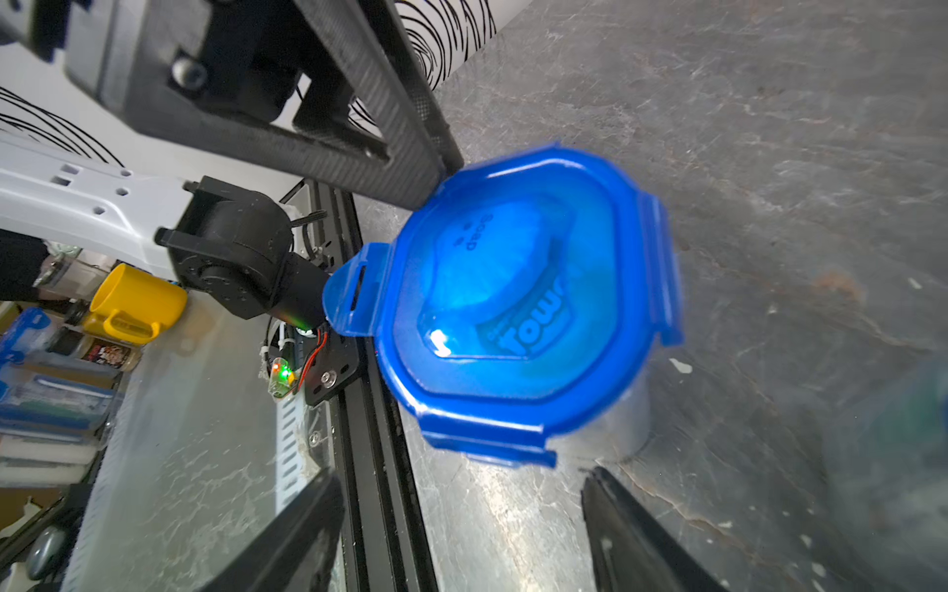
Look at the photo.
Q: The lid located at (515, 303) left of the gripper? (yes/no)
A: no
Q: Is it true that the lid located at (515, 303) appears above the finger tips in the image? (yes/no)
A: yes
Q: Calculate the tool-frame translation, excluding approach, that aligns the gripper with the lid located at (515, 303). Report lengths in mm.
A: 13 millimetres right; 46 millimetres up
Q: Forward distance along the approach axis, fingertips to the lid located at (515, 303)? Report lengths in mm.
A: 16 millimetres
